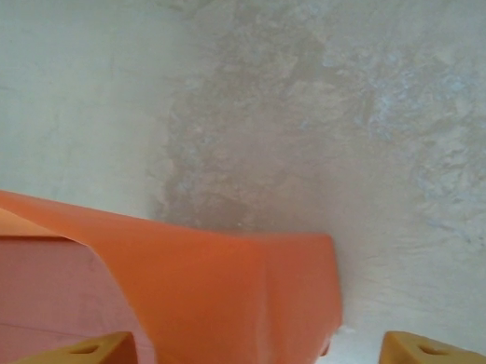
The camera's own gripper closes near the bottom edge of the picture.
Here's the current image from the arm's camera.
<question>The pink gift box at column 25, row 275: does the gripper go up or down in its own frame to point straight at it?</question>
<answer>Move down.</answer>
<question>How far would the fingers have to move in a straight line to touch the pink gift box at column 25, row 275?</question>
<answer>The pink gift box at column 25, row 275 is 0.123 m away.</answer>
